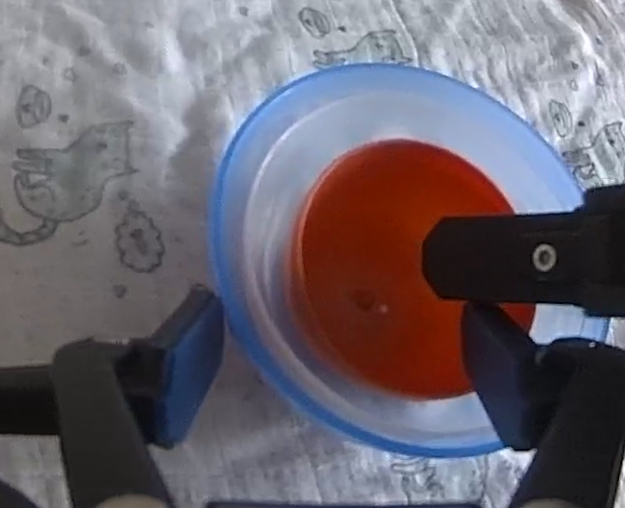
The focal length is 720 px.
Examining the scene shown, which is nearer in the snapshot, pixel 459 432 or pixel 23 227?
pixel 459 432

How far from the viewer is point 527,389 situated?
0.100 m

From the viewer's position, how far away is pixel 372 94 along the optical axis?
0.167 meters

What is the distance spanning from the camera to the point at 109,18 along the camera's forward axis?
0.730ft

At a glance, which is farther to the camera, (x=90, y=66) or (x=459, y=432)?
(x=90, y=66)

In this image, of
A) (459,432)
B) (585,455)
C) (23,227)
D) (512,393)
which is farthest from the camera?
(23,227)

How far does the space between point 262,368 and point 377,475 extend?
60 mm

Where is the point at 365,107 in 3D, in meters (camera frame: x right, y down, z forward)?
(0.013, -0.034, 0.166)

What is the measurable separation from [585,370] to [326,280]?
7.0 centimetres

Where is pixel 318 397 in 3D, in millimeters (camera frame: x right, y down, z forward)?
(1, 29, 143)

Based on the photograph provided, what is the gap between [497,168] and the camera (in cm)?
17.0

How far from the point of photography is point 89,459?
76 mm

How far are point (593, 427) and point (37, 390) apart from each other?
74mm

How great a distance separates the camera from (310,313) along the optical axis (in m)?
0.151

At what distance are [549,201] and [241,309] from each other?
0.080 m

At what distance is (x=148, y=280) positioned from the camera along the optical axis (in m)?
0.190

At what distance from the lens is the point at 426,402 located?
148 mm

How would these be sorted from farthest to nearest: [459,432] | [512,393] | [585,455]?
[459,432] > [512,393] > [585,455]

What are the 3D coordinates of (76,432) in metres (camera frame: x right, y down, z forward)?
(-0.028, 0.022, 0.081)

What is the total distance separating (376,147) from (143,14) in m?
0.112

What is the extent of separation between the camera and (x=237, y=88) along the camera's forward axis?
22.4 cm

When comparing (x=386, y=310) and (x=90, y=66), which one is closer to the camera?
(x=386, y=310)
